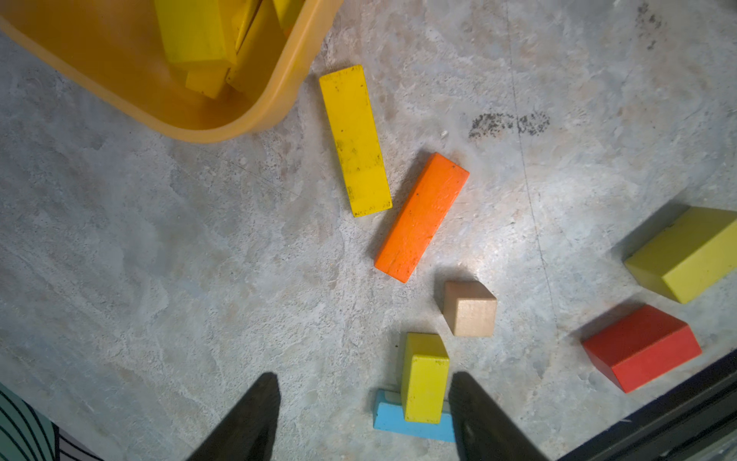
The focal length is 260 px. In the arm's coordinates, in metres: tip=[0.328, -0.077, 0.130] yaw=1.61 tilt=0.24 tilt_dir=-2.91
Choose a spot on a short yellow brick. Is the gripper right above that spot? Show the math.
Short yellow brick: at (424, 377)
Spot straight below the gripper: (371, 264)
Offset right in the picture ≈ 0.041 m
Offset up in the picture ≈ -0.076 m
Picture right, in the arm's axes = (cos(yaw), sin(yaw)) = (cos(1.61), sin(1.61)) = (-0.039, 0.999)
Picture up, in the arm's axes = (-sin(yaw), cos(yaw)) = (-0.999, -0.039)
Move = offset right * picture right + offset up * picture up = 0.041 * (-0.039, 0.999) + (-0.076) * (-0.999, -0.039) = (0.074, 0.044) m
New position = tip + move = (0.328, -0.077) + (0.074, 0.044) = (0.402, -0.033) m
Distance to move = sqrt(0.074^2 + 0.044^2) = 0.086 m
Lined up (within 0.02 m)? 0.086 >= 0.02, so no
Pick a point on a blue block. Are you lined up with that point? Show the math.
Blue block: at (392, 418)
Spot straight below the gripper: (371, 264)
Offset right in the picture ≈ 0.019 m
Offset up in the picture ≈ -0.127 m
Picture right, in the arm's axes = (cos(yaw), sin(yaw)) = (cos(1.61), sin(1.61)) = (-0.039, 0.999)
Picture up, in the arm's axes = (-sin(yaw), cos(yaw)) = (-0.999, -0.039)
Move = offset right * picture right + offset up * picture up = 0.019 * (-0.039, 0.999) + (-0.127) * (-0.999, -0.039) = (0.126, 0.024) m
New position = tip + move = (0.328, -0.077) + (0.126, 0.024) = (0.454, -0.053) m
Distance to move = sqrt(0.126^2 + 0.024^2) = 0.128 m
Lined up (within 0.02 m)? 0.128 >= 0.02, so no
